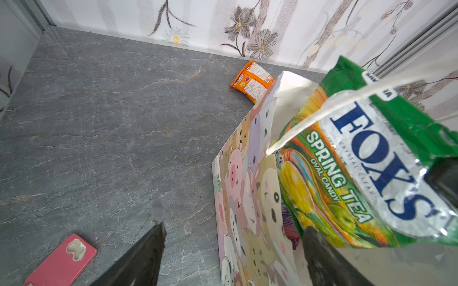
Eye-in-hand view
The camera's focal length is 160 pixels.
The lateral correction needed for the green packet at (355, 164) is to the right.
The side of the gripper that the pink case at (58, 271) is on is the left.
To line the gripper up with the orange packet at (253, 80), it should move 6.3 cm to the right and 2.6 cm up.
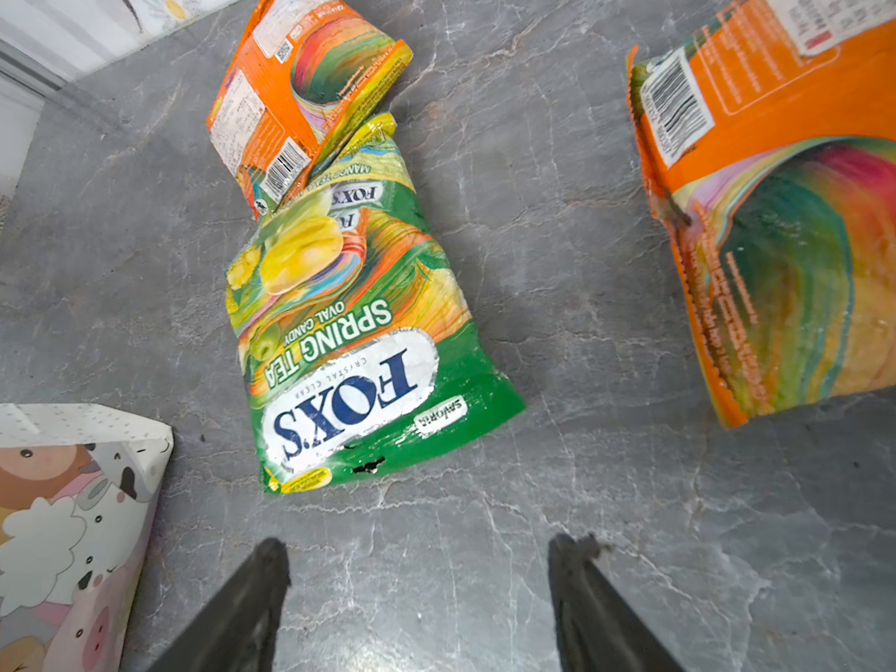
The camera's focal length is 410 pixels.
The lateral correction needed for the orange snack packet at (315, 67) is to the left.
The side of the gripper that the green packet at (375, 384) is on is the left.
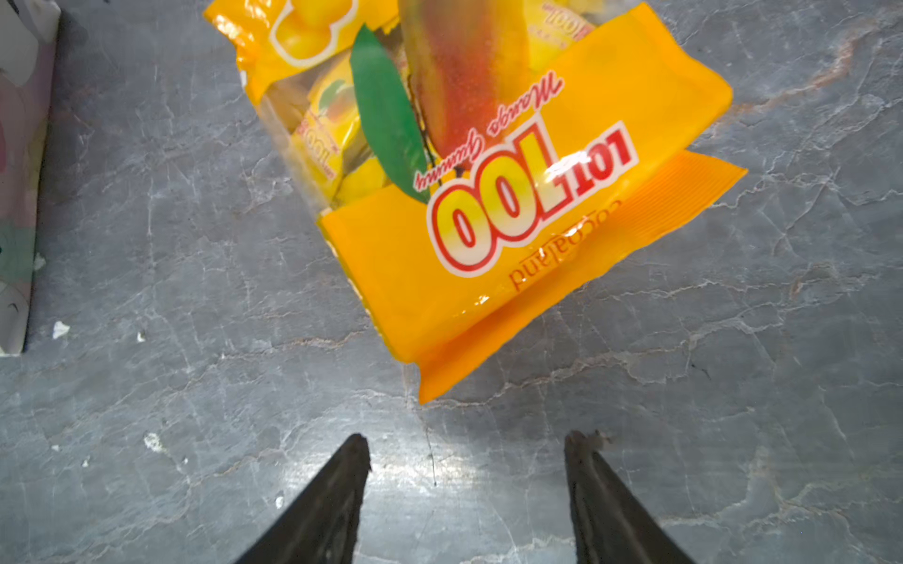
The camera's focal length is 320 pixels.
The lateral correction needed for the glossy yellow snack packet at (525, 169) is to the right.
